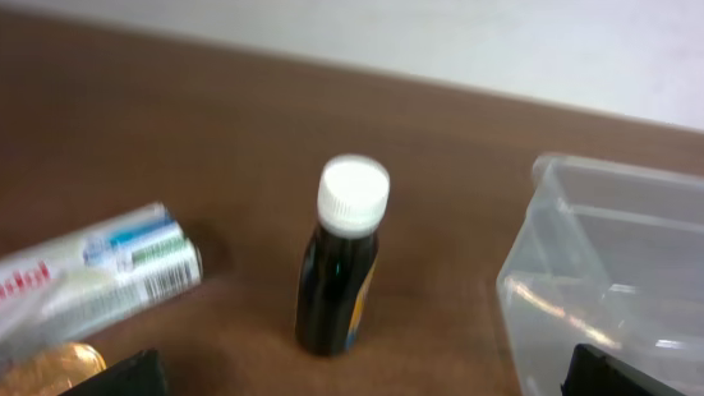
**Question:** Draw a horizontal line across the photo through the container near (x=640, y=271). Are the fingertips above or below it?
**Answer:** The fingertips appear below the container near (x=640, y=271) in the photo.

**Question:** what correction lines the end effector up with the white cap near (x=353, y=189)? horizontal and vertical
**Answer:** Approximately 7 millimetres to the left and 8 millimetres up.

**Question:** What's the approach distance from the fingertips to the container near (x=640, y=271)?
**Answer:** 191 millimetres more.

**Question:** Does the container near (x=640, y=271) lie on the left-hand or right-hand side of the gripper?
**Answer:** It's right for the container near (x=640, y=271).

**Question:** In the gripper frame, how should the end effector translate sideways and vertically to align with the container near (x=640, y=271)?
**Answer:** The sideways and vertical offset from the gripper's axis to the container near (x=640, y=271) is 203 millimetres to the right and 96 millimetres down.

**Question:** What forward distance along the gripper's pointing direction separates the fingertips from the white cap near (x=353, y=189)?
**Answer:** Roughly 93 millimetres.

